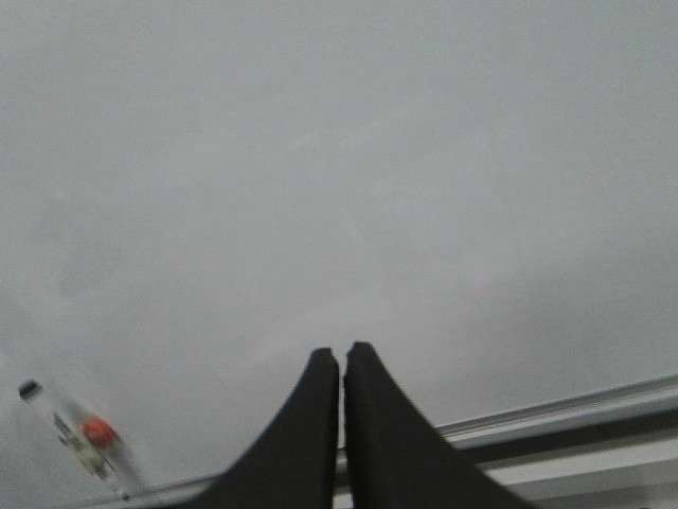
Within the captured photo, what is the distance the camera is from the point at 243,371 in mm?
361

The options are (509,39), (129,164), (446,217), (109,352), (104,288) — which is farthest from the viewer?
(109,352)

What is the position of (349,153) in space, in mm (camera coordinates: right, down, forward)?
(3, -46, 262)

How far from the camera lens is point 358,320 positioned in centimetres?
31.4

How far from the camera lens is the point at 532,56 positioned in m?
0.221

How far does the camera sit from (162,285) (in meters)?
0.338

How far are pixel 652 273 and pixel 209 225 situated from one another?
236 mm

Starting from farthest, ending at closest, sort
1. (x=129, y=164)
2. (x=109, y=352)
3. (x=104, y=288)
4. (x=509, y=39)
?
(x=109, y=352)
(x=104, y=288)
(x=129, y=164)
(x=509, y=39)

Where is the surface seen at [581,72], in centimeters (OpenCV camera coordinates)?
(10.0, -7.1, 21.9)

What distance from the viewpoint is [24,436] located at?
0.475 metres

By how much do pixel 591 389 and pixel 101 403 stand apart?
1.177 ft

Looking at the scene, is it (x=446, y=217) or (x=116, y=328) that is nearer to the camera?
(x=446, y=217)

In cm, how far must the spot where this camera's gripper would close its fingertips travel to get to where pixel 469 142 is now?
16.2

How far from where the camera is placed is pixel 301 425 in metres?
0.081

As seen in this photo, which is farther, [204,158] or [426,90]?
[204,158]

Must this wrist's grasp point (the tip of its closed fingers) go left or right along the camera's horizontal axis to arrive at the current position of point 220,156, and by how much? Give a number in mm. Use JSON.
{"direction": "left", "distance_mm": 67}

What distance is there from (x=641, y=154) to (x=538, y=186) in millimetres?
44

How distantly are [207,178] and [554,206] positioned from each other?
0.182 meters

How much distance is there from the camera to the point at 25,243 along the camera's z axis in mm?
348

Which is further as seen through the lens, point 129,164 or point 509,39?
point 129,164

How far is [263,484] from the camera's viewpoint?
0.066m

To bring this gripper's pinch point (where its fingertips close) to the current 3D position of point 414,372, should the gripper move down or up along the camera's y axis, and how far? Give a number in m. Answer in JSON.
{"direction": "down", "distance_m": 0.049}

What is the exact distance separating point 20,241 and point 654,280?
1.242 feet

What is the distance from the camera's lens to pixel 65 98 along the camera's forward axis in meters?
0.283

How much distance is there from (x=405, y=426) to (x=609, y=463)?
0.303m

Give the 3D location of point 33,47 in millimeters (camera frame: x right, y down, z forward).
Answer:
(-161, -102, 272)

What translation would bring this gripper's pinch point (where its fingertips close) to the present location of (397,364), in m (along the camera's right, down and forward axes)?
(0.033, 0.043, 0.207)
